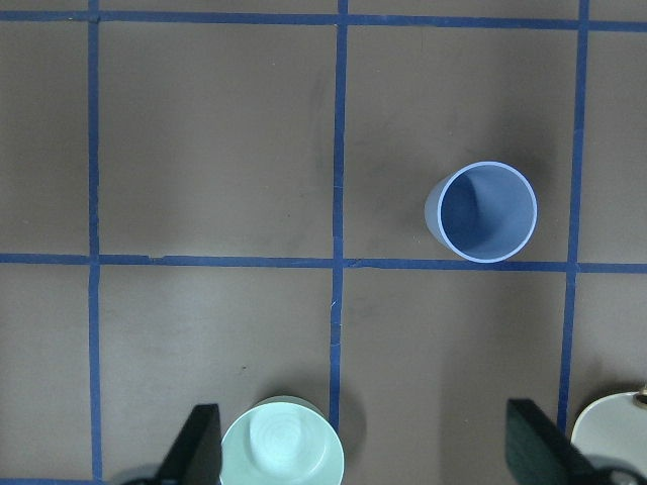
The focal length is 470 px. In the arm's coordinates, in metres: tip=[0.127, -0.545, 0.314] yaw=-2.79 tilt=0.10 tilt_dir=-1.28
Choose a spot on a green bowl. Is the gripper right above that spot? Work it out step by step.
Green bowl: pixel (283, 445)
Going straight down, the gripper lands at: (337, 296)
Gap right in the image ~ -0.059 m
Gap up in the image ~ -0.154 m
Image right, in the arm's axes = (cos(yaw), sin(yaw)) = (cos(-2.79), sin(-2.79)) = (-0.939, -0.344)
Image up, in the arm's axes = (-sin(yaw), cos(yaw)) = (0.344, -0.939)
Move = gap right * image right + gap up * image up = -0.059 * (-0.939, -0.344) + (-0.154) * (0.344, -0.939) = (0.002, 0.165) m
Target = tip + move = (0.127, -0.545) + (0.002, 0.165) = (0.129, -0.380) m
Length of the move = sqrt(0.002**2 + 0.165**2) = 0.165 m
Lined up (within 0.02 m)? 0.165 >= 0.02, so no
